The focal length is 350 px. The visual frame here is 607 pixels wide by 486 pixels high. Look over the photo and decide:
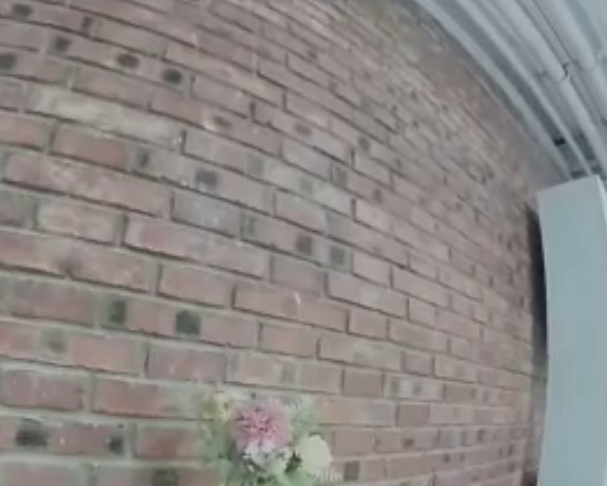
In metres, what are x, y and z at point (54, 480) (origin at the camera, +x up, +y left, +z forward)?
(-0.292, 0.322, 0.311)

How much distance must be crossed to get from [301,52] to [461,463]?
1.152 m

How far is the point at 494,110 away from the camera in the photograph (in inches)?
63.34

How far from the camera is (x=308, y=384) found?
0.596 m

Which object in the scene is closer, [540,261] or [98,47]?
[98,47]

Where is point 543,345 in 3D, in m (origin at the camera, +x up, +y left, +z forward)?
(-0.378, -1.060, 1.392)

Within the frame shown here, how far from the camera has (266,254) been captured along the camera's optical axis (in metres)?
0.619

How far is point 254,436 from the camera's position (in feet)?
1.021

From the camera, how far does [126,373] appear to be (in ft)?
1.372

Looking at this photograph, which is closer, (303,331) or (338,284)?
(303,331)

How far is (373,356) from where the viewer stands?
717 millimetres

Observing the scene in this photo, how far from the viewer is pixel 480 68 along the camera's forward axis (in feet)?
5.520

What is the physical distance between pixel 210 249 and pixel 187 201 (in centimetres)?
8.7

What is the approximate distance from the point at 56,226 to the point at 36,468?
0.334m

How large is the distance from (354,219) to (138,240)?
1.510 feet

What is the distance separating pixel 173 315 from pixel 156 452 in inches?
8.13

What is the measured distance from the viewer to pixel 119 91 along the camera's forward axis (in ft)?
1.789

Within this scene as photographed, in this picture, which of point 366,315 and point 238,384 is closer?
point 238,384

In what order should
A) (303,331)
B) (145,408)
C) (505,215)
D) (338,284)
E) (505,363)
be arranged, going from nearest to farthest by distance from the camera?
(145,408) → (303,331) → (338,284) → (505,363) → (505,215)

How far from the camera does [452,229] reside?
1051mm

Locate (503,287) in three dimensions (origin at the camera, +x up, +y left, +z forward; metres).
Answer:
(-0.123, -0.710, 1.205)

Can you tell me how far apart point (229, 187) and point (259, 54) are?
0.349 meters

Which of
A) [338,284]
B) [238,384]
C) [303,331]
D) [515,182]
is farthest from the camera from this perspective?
[515,182]
